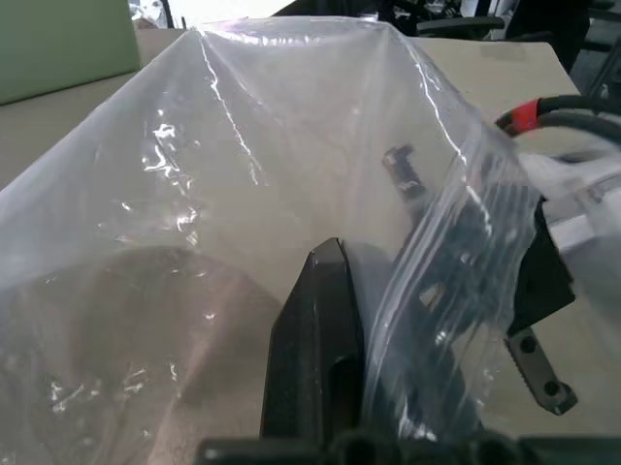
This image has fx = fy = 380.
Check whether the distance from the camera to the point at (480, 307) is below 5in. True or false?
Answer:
True.
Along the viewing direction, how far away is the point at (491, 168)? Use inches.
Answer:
About 4.0in.
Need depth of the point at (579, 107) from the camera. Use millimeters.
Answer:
About 113mm.
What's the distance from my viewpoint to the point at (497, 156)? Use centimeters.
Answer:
About 10.4cm.
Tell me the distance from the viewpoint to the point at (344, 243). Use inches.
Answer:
About 3.5in.
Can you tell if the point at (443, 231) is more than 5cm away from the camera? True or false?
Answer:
True.
